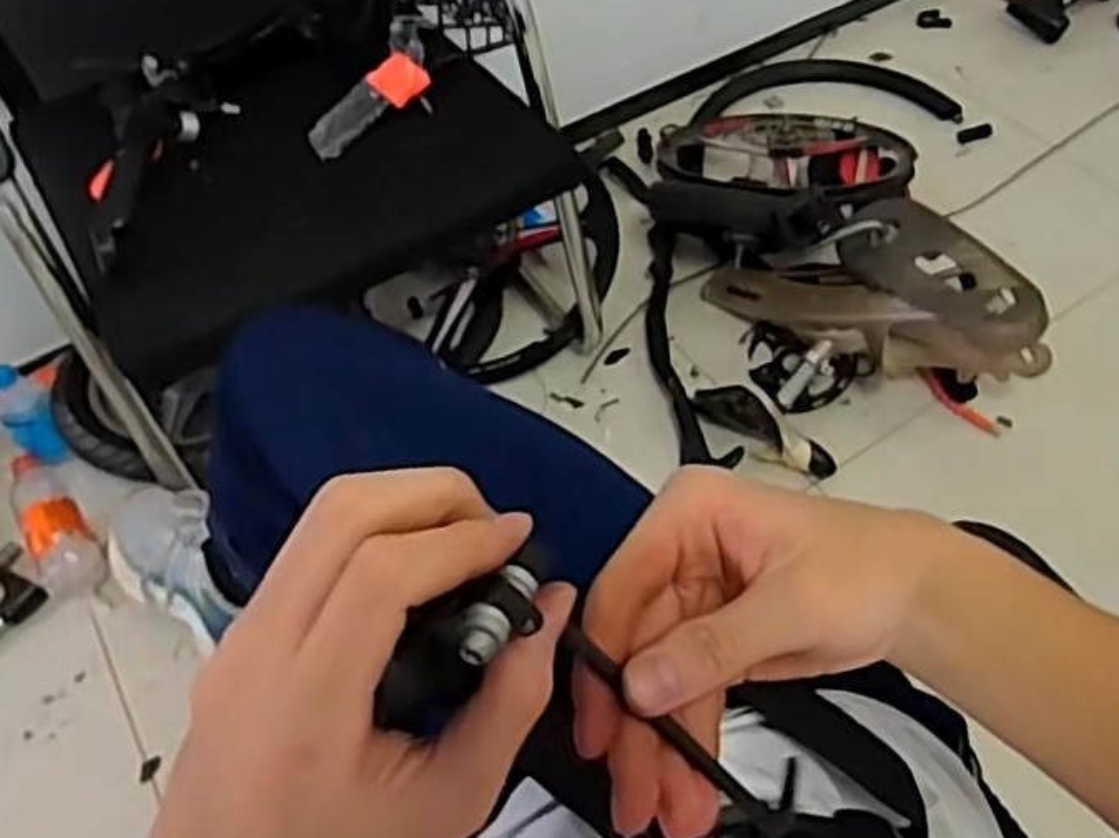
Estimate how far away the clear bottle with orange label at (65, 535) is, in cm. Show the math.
Endpoints: (25, 454), (78, 596)
Physical size ≈ 18.4 cm
Size in pixels = √((78 − 25)² + (596 − 454)²) = 152 px
Focal length ≈ 1010 px
Distance from the camera = focal length × physical size / size in pixels = 1010 × 18.4 / 152 = 122.3 cm
